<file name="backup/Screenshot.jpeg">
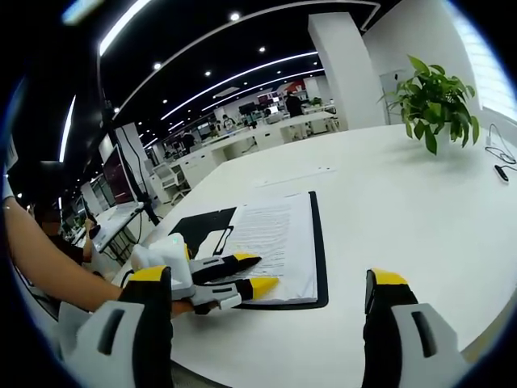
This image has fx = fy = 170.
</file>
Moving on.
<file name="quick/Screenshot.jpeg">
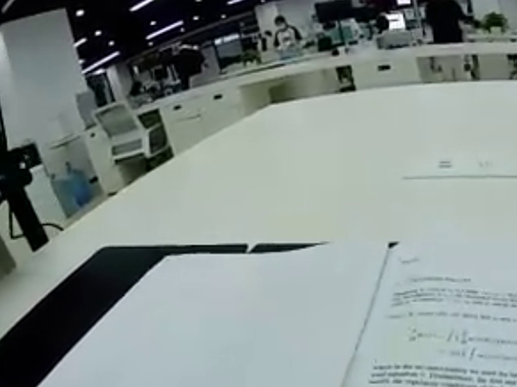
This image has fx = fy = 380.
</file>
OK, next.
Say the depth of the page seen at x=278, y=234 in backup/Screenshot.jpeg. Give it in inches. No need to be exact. 13 inches
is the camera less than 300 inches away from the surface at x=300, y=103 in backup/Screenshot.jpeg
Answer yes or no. yes
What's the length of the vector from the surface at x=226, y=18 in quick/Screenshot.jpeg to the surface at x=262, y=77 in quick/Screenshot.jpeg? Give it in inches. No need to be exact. 144 inches
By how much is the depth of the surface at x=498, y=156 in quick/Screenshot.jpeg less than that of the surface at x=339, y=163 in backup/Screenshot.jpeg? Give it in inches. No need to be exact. 10 inches
